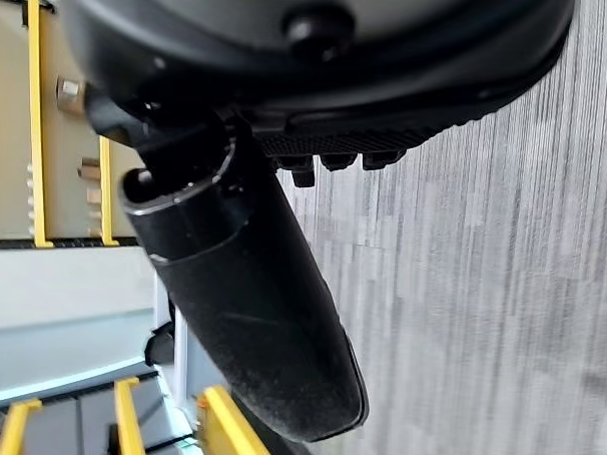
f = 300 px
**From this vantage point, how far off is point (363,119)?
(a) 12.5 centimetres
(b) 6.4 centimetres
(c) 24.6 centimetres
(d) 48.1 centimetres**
(b) 6.4 centimetres

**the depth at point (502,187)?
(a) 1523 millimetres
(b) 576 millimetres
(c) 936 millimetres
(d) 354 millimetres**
(b) 576 millimetres

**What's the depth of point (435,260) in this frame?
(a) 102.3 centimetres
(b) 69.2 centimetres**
(b) 69.2 centimetres

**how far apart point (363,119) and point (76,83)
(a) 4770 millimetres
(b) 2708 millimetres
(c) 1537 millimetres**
(b) 2708 millimetres

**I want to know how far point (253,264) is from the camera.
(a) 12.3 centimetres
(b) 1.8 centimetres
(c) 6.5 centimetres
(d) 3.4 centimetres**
(c) 6.5 centimetres

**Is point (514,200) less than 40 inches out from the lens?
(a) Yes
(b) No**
(a) Yes

